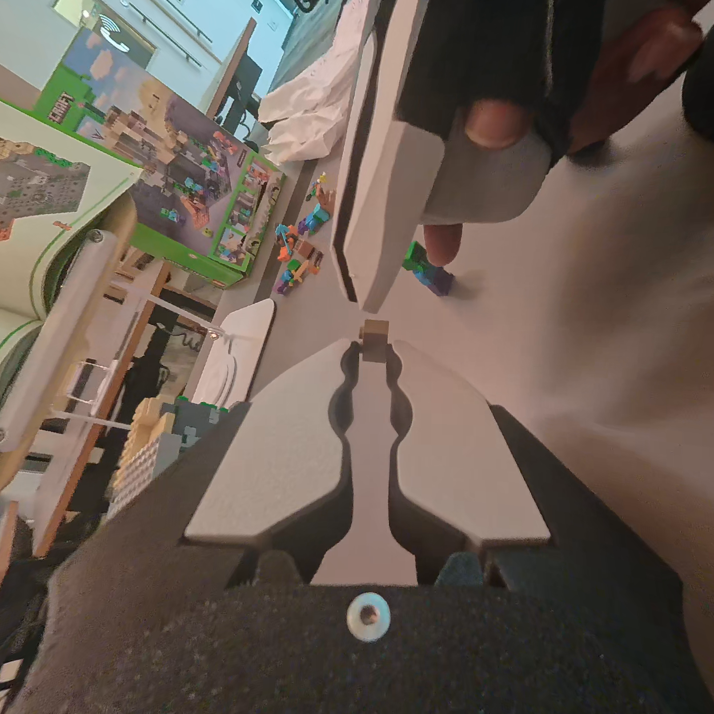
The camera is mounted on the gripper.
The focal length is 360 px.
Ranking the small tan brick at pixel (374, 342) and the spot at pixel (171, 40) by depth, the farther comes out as the spot at pixel (171, 40).
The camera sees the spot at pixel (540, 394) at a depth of 162 millimetres.
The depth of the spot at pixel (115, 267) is 376 millimetres.
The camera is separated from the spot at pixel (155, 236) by 490 millimetres.
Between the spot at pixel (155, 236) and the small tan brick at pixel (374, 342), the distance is 470 millimetres.
